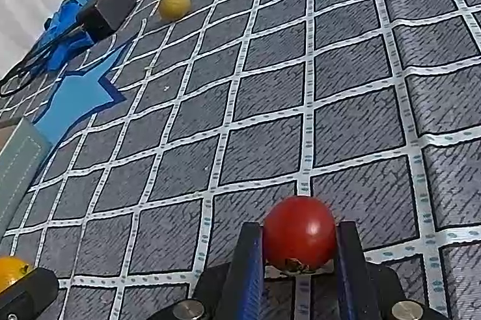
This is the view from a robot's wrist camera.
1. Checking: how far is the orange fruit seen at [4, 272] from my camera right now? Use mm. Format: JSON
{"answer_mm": 157}
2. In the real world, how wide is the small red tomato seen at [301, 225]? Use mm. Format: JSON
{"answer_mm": 21}
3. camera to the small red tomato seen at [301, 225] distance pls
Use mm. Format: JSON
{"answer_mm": 110}
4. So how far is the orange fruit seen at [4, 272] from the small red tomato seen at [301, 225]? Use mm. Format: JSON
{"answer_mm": 167}
